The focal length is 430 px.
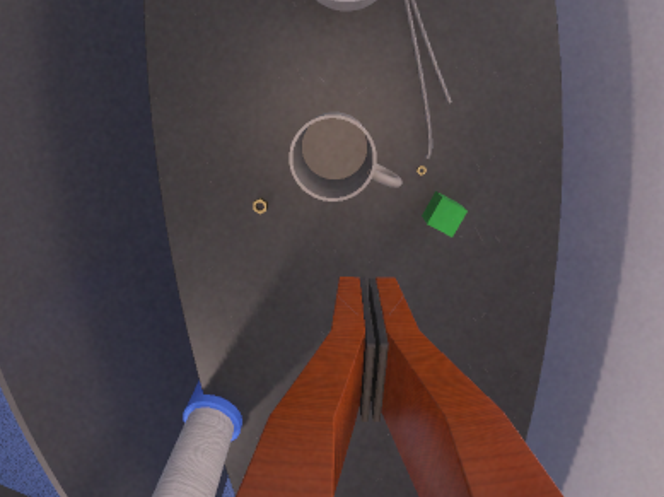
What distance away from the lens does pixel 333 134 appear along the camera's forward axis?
474 mm

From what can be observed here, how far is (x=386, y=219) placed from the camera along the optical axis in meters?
0.51

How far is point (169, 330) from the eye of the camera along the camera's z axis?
1.12 m

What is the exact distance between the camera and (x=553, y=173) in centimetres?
48.7

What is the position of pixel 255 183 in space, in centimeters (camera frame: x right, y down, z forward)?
(-9.1, -7.6, 50.0)

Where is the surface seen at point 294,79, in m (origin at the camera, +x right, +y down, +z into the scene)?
(-0.043, -0.190, 0.458)

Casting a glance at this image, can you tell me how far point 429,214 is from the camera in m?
0.48

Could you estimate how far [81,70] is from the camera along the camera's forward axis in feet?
2.27

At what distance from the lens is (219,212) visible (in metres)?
0.51

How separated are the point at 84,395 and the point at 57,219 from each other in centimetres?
33.0

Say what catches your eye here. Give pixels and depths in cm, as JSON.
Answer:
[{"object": "mug", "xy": [337, 157], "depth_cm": 48.3}, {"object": "cube", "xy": [444, 214], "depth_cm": 47.2}]

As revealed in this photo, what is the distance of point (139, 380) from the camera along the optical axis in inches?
35.92
